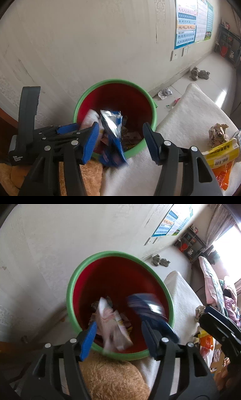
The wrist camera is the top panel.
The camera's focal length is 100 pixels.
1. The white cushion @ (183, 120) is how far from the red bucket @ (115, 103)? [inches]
The red bucket @ (115, 103) and the white cushion @ (183, 120) sit about 10.5 in from each other.
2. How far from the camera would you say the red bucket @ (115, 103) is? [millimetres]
Seen from the camera, the red bucket @ (115, 103) lies at a depth of 398 mm.
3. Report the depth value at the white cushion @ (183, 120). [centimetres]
The distance from the camera to the white cushion @ (183, 120) is 22.0 cm.
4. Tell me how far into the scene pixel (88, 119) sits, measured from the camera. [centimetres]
In camera coordinates, pixel (88, 119) has a depth of 19.5 cm.
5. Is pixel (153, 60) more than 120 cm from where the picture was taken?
No
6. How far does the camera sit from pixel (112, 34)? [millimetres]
Looking through the camera, pixel (112, 34) is about 309 mm away.
